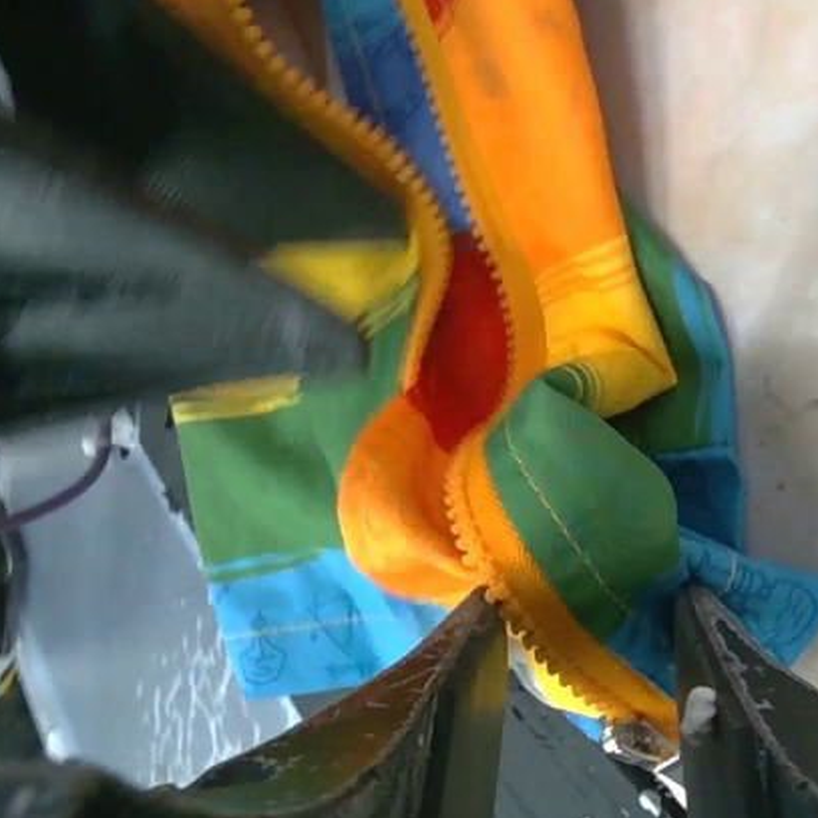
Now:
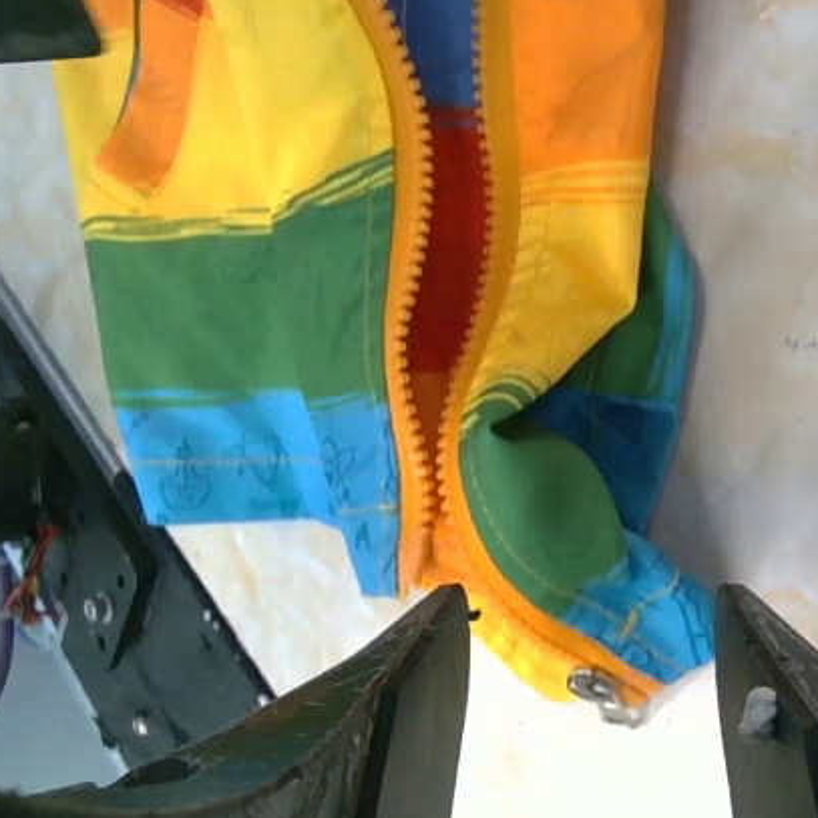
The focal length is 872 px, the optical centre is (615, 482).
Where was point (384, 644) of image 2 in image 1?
on the gripper
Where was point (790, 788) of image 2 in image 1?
on the gripper
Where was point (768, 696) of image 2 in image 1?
on the gripper
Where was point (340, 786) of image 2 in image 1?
on the gripper
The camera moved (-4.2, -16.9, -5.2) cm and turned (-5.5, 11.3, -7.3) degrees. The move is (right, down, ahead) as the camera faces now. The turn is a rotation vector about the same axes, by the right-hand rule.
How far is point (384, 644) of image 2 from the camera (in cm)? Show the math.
Match in image 1: it moves with the camera, so can't triangulate
Estimated depth ≈ 11.4 cm
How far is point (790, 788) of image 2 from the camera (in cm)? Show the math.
Match in image 1: it moves with the camera, so can't triangulate
Estimated depth ≈ 8.9 cm
